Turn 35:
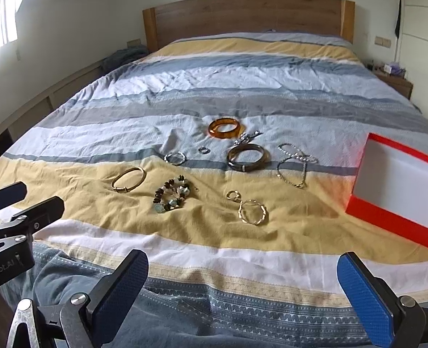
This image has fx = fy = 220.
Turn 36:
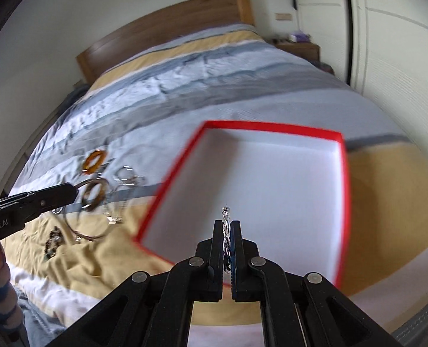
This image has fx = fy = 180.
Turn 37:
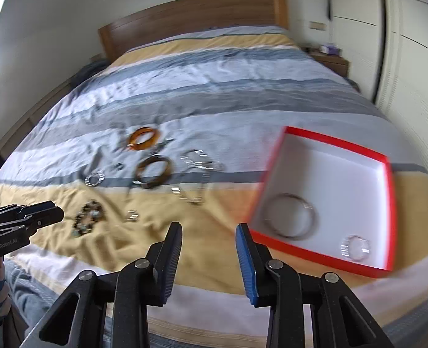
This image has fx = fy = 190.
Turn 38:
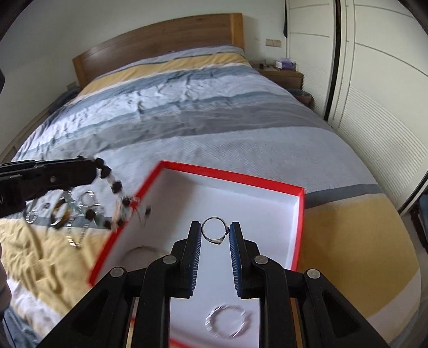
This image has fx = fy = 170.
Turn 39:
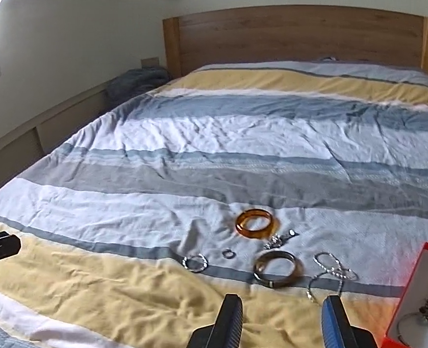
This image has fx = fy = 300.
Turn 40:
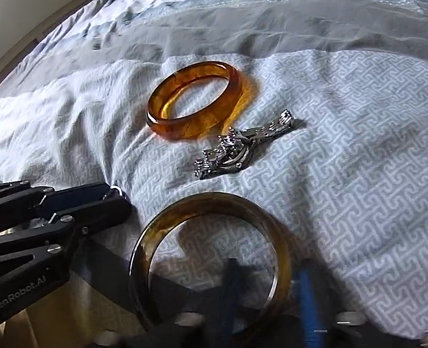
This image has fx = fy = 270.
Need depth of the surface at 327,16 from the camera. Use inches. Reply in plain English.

Its depth is about 8.9 inches.

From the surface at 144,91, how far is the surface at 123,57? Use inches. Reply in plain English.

Roughly 4.5 inches.

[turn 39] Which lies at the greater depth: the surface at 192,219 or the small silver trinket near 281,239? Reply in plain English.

I'd go with the surface at 192,219.

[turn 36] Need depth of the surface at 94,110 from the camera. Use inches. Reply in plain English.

I'd estimate 30.2 inches.

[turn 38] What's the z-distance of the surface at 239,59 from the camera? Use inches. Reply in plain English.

The camera is 43.5 inches from the surface at 239,59.

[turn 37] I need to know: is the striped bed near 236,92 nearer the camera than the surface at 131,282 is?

No.

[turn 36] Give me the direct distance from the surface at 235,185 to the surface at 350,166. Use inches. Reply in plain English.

They're about 6.4 inches apart.

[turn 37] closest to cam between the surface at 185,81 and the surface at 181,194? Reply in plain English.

The nearer one is the surface at 181,194.

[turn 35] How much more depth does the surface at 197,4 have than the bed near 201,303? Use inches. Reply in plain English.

It's 52.6 inches deeper.

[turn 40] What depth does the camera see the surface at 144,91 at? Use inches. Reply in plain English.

The camera is 9.0 inches from the surface at 144,91.

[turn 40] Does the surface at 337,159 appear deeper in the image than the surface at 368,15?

No.

